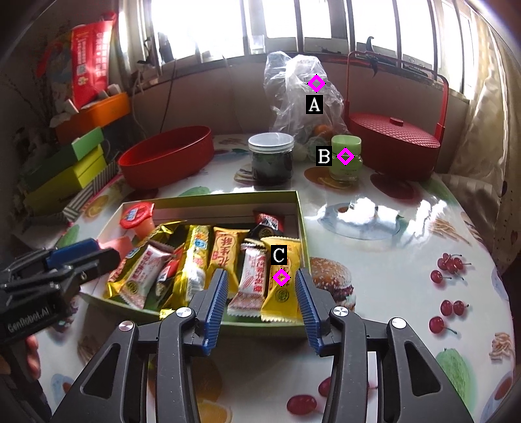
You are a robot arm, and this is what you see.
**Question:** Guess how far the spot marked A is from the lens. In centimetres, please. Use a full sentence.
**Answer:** The camera depth at the spot marked A is 29.7 centimeters.

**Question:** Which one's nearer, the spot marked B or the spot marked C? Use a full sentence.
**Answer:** Of the spot marked B and the spot marked C, the camera is closer to the spot marked C.

